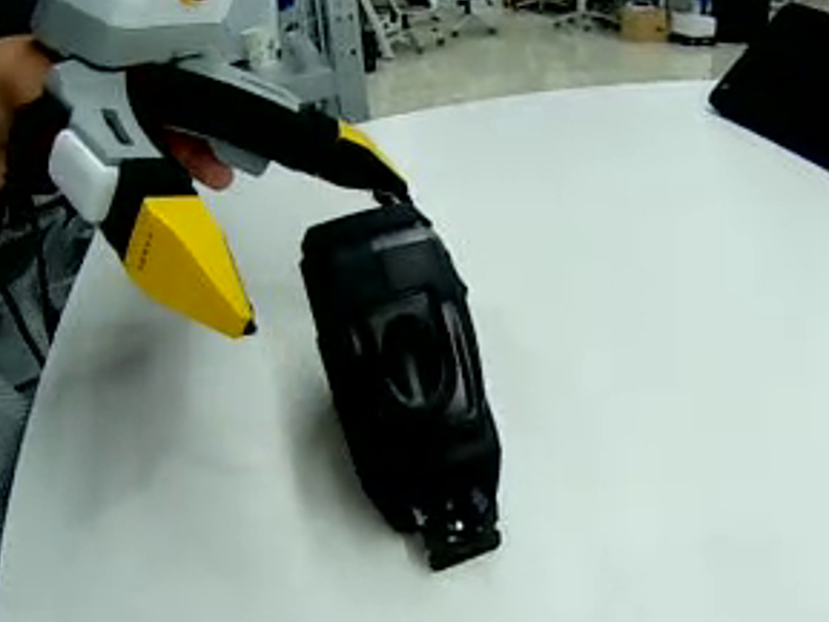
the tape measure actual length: 0.110m
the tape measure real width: 0.046m
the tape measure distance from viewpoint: 0.162m
